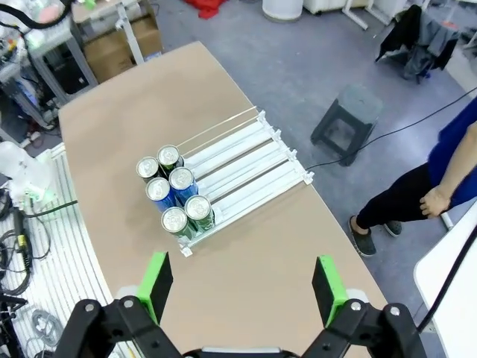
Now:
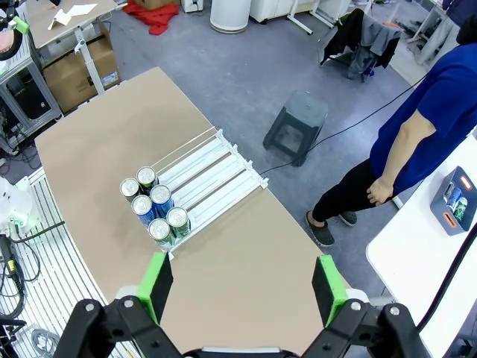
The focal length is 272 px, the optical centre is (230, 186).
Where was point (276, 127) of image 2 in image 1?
[327, 121]
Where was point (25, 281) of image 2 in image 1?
[33, 259]
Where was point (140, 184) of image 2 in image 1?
[160, 165]
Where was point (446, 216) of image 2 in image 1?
out of view
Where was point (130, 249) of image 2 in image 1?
[145, 238]
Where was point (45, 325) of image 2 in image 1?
[47, 307]
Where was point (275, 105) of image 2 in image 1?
[326, 99]
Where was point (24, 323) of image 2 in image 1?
[26, 302]
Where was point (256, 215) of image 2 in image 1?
[295, 215]
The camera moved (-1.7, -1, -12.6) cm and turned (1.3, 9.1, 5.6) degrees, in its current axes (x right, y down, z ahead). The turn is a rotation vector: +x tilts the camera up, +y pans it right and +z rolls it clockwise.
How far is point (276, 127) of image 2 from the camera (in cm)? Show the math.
In image 1: (327, 121)
Lens distortion: too large to triangulate
Estimated depth ≈ 183.8 cm
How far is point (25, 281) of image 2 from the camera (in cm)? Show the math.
In image 1: (33, 259)
Lens distortion: too large to triangulate
Estimated depth ≈ 74.6 cm
